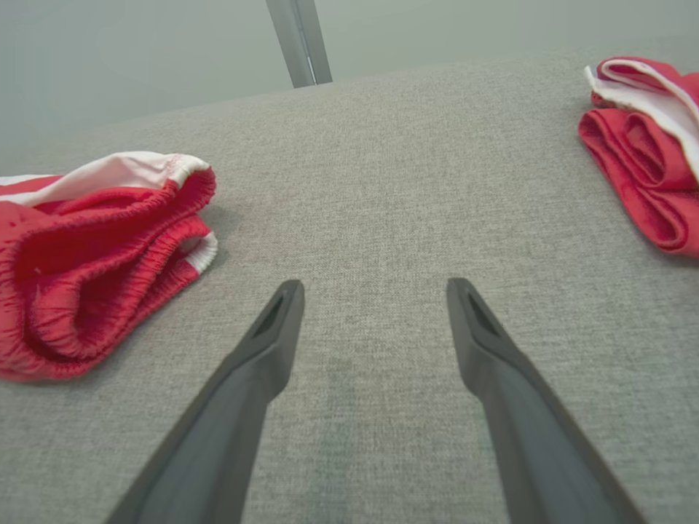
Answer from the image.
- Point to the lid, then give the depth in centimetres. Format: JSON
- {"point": null, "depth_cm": null}
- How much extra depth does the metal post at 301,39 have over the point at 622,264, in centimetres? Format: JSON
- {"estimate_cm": 43.5}
